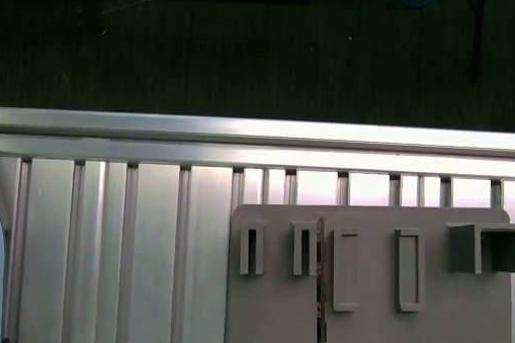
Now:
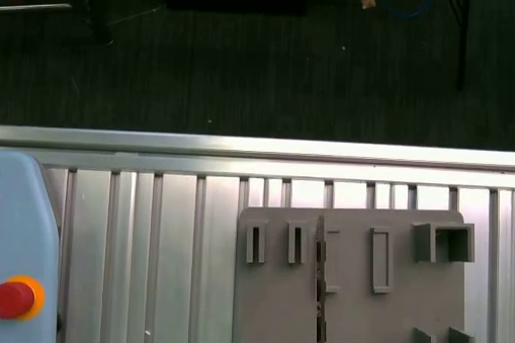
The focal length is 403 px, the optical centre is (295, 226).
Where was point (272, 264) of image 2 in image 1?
[273, 276]
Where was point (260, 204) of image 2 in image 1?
[258, 201]
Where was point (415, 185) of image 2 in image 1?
[449, 177]
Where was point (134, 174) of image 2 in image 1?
[102, 164]
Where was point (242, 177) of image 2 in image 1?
[236, 168]
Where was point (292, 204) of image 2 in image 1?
[298, 201]
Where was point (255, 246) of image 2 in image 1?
[251, 253]
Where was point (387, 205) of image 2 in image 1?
[414, 202]
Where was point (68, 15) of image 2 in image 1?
[58, 6]
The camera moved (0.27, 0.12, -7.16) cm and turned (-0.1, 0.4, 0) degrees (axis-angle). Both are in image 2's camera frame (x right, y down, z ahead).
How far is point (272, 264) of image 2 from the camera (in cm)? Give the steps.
Match in image 1: (273, 276)
Lens distortion: small
Corrected for the turn = (273, 276) rotated by (0.1, -0.4, 0) degrees = (270, 275)
Disparity in y = 275 - 264 = 11 px
Pixels from centre = 275 - 226 = 49 px
Depth = (focal length * move down - pixels from centre * move ahead) / disparity = (403 * 0.12 - 49 * (-7.16)) / 11 = (48.36 - (-350.84)) / 11 = 399.2 / 11 = 36.3 cm
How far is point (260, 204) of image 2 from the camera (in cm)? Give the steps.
Match in image 1: (258, 201)
Lens distortion: small
Corrected for the turn = (258, 201) rotated by (0.1, -0.4, 0) degrees = (255, 200)
Disparity in x = 255 - 260 = -5 px, too small to triangulate
Depth by eye: about 37.0 cm
